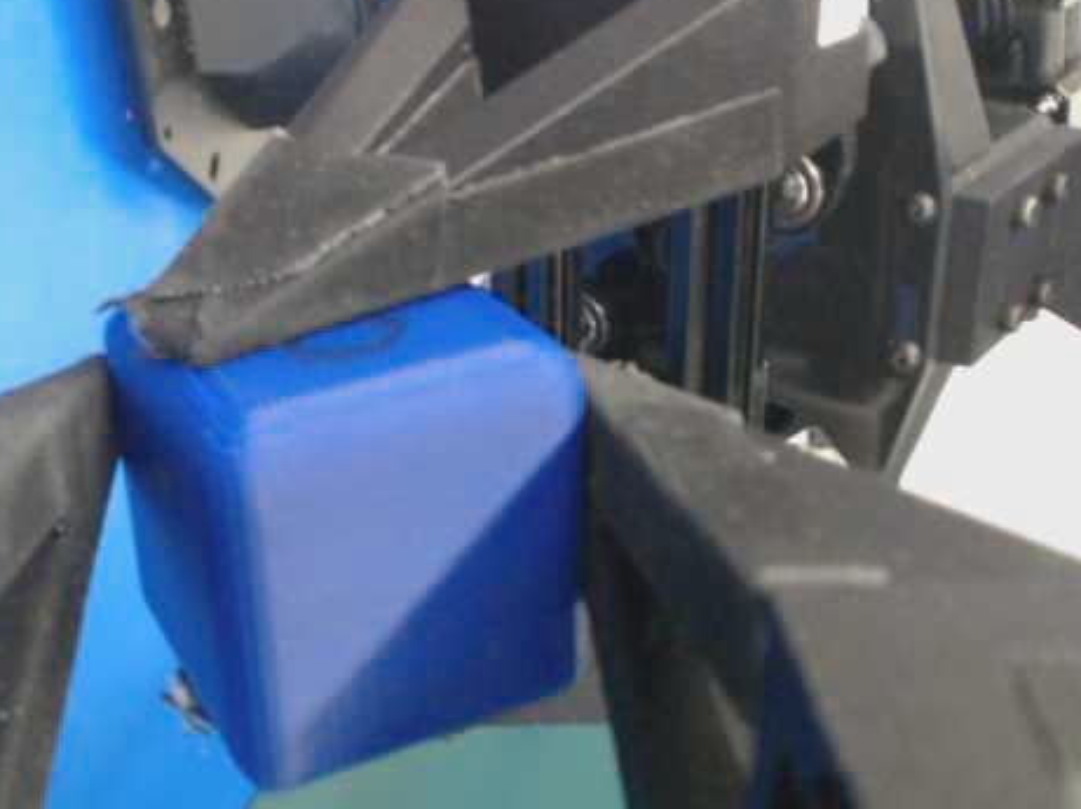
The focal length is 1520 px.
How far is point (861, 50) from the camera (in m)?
0.183
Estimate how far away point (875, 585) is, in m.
0.090
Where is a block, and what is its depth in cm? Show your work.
Location: (352, 535)
Edge pixels: (340, 325), (379, 755)
Apparent size = √((379 − 340)² + (755 − 325)²) = 432 px
Real size ≈ 3.9 cm
Distance from the camera = focal length × real size ÷ apparent size = 1520 × 3.9 ÷ 432 = 13.7 cm
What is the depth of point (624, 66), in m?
0.161
